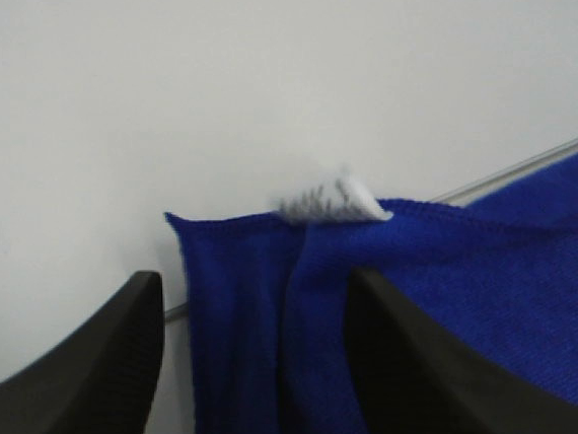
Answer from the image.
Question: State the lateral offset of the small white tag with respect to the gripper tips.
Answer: Right: 3.4cm

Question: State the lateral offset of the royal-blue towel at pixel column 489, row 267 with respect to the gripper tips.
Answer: Right: 8.4cm

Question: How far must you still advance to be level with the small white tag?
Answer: 6.6cm

